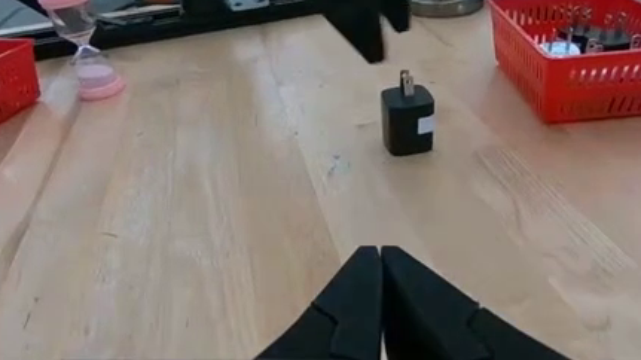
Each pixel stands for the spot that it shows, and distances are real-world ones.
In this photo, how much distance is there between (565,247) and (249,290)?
0.549 feet

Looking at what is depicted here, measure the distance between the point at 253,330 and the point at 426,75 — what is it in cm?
30.2

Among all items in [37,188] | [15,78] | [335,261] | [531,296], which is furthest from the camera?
[15,78]

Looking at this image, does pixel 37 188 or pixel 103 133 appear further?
pixel 103 133

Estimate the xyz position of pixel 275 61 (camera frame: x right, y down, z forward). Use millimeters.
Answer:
(-47, -125, 513)

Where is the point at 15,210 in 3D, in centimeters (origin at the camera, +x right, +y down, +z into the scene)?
(-21.0, 2.1, 33.5)

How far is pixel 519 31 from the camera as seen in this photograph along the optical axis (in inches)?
14.01

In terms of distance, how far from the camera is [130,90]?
1.602 ft

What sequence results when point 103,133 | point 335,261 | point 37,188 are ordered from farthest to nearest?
point 103,133
point 37,188
point 335,261

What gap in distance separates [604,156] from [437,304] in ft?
0.96

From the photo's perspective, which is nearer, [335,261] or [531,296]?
[531,296]

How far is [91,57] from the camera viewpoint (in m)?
0.48

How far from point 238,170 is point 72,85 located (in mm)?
281

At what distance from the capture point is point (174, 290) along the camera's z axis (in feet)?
0.84

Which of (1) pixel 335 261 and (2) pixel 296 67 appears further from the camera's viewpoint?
(2) pixel 296 67

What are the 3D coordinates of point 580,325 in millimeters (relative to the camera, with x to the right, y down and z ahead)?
(116, 65, 211)

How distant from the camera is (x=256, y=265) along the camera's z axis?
0.27m

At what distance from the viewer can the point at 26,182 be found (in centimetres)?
36.5

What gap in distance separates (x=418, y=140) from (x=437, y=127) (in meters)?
0.04

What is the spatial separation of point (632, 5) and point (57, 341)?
1.515ft

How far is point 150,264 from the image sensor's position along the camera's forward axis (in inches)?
10.87

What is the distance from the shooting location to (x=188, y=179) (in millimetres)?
343

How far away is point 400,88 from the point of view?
0.33 meters
